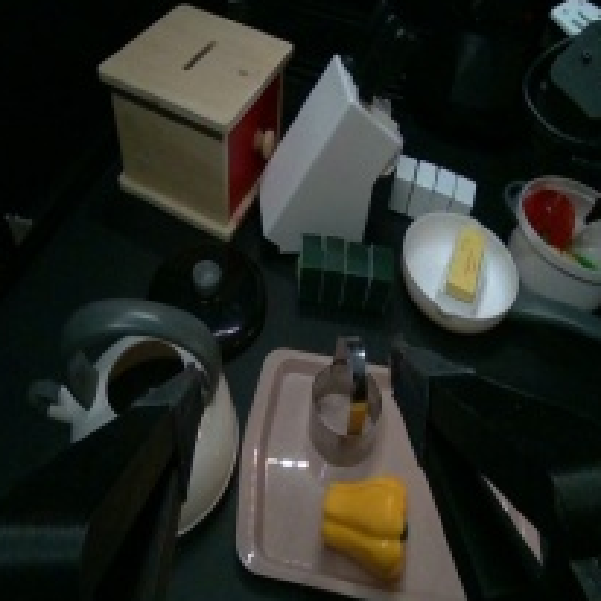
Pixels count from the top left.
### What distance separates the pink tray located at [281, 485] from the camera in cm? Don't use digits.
thirty-three centimetres

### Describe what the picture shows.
A gripper reaches over a dimly lit dark surface holding kitchen items and toys, including a pink tray with a yellow pepper and a metal ring-shaped cutter, a kettle, a small pan, a white angular block and a wooden box with a slot on top.

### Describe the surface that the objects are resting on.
The objects are on a dark, nearly black surface.

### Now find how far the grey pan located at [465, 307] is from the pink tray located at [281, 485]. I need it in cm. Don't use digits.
twenty-one centimetres

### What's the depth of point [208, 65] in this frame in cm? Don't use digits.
forty-four centimetres

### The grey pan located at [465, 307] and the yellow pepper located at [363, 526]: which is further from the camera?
the grey pan

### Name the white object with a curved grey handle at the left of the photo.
A kettle

